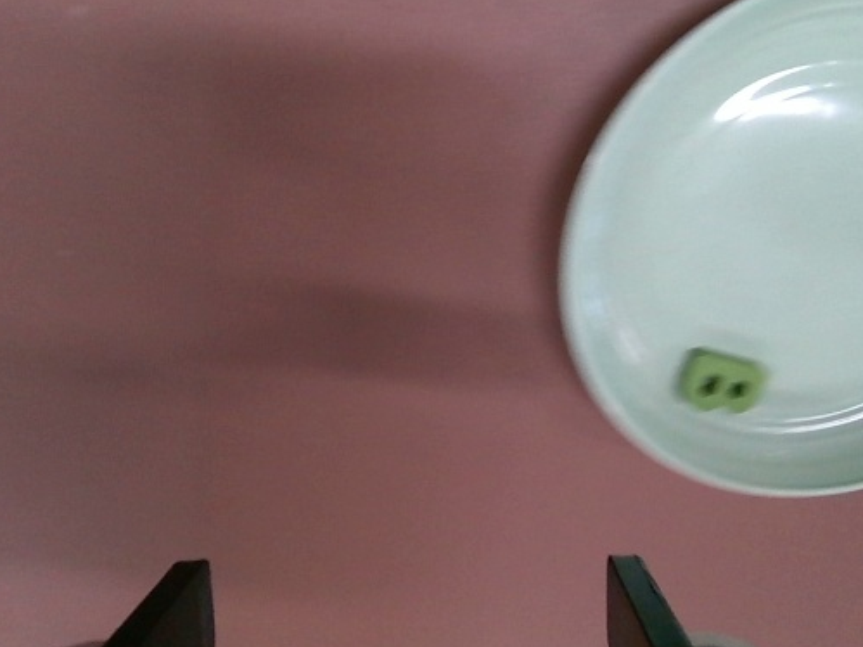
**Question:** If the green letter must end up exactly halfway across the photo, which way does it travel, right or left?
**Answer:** left

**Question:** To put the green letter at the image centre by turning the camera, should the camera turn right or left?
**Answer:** right

